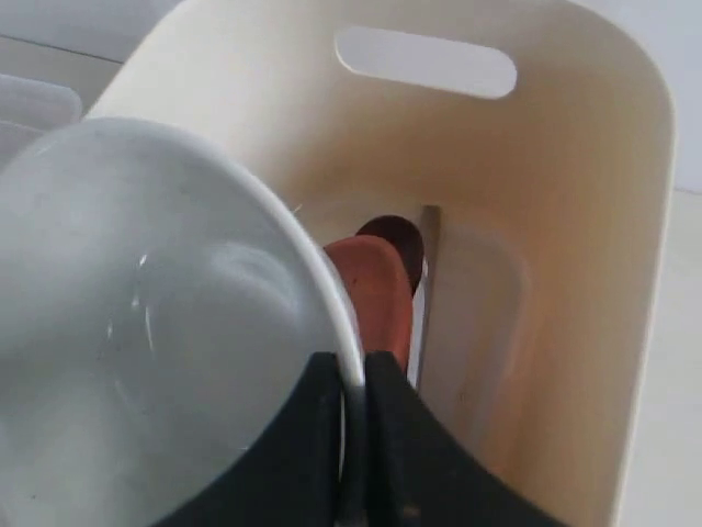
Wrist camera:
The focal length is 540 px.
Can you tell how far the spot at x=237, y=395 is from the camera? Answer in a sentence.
The spot at x=237, y=395 is at a depth of 17.6 centimetres.

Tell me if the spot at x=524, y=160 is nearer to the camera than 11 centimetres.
No.

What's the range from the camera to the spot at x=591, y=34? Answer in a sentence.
The spot at x=591, y=34 appears at a camera distance of 17.7 centimetres.

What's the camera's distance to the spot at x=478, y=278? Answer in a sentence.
The spot at x=478, y=278 sits 28.8 centimetres from the camera.

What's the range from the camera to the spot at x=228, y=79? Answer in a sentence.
From the viewpoint of this photo, the spot at x=228, y=79 is 23.2 centimetres away.

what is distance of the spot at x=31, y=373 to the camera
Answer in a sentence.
The distance between the lens and the spot at x=31, y=373 is 17.1 centimetres.

